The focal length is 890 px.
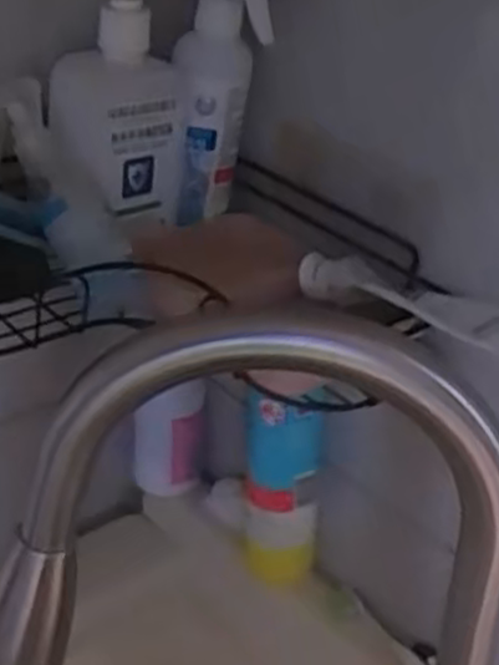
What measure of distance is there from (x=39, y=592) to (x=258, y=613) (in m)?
0.308

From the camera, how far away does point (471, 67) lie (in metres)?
0.569

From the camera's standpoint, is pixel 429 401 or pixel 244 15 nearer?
pixel 429 401

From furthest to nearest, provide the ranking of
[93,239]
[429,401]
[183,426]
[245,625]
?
1. [183,426]
2. [245,625]
3. [93,239]
4. [429,401]

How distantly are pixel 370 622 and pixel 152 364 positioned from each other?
1.298ft

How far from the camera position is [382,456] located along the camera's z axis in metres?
0.678

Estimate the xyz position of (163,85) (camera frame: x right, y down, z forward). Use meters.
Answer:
(-0.056, -0.159, 0.578)

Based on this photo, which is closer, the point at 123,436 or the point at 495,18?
the point at 495,18

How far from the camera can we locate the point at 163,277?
21.05 inches

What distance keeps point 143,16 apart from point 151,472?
396 millimetres

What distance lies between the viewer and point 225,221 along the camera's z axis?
646mm

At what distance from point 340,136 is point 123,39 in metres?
0.157

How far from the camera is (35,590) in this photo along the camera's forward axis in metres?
0.427

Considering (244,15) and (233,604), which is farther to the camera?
(233,604)

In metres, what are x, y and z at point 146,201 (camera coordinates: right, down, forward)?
(-0.071, -0.089, 0.607)

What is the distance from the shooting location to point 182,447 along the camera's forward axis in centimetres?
78.3

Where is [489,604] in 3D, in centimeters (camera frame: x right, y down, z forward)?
(11.2, 12.7, 42.4)

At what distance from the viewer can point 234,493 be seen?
0.769 m

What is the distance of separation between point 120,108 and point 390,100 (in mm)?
177

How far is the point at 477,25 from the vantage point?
1.813ft

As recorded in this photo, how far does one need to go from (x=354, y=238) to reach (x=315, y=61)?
4.69 inches

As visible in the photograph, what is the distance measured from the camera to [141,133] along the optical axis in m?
0.569

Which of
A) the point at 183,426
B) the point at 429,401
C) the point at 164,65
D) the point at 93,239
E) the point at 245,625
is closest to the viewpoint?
the point at 429,401
